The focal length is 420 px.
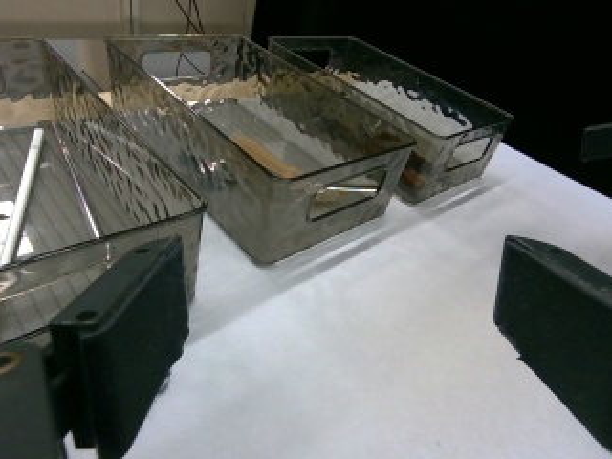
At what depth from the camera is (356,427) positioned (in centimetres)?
22.4

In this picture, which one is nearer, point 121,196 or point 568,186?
point 121,196

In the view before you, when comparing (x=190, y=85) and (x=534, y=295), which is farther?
(x=190, y=85)

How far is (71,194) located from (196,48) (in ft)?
0.72

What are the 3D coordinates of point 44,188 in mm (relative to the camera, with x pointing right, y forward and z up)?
(-198, 314, 31)

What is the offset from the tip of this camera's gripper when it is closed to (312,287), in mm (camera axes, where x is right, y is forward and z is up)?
(-6, 185, -34)

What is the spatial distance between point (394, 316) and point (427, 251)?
3.55 inches

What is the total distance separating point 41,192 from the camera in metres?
0.31

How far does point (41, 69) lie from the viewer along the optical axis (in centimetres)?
35.4

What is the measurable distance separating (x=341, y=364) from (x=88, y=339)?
0.21m

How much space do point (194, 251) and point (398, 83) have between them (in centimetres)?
42.1

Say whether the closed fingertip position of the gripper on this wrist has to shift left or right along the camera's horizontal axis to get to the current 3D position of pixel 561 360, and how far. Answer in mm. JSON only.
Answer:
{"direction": "right", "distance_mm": 36}

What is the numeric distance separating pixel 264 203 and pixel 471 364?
0.17 metres

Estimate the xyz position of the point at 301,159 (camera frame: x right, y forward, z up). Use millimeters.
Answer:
(-5, 432, 73)

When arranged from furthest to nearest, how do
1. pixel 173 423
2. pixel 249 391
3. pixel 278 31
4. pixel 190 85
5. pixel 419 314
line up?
pixel 278 31 > pixel 190 85 > pixel 419 314 > pixel 249 391 > pixel 173 423

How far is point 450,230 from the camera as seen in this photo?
392 mm

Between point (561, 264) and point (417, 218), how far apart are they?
32.7cm

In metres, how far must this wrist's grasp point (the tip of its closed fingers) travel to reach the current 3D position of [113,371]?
0.06

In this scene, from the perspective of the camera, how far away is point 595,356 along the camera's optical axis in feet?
0.22

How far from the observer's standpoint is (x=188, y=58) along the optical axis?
0.45 meters

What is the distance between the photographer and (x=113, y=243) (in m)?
0.19

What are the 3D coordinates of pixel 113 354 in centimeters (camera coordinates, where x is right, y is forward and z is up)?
(-3.1, 6.6, -2.0)

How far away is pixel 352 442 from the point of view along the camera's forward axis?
0.713 ft

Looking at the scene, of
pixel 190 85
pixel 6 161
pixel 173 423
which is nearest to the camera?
pixel 173 423

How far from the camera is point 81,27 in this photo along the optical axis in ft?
3.43

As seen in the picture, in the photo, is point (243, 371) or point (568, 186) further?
point (568, 186)

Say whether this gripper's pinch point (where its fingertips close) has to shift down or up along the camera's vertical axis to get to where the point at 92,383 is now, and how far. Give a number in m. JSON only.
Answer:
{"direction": "down", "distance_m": 0.017}
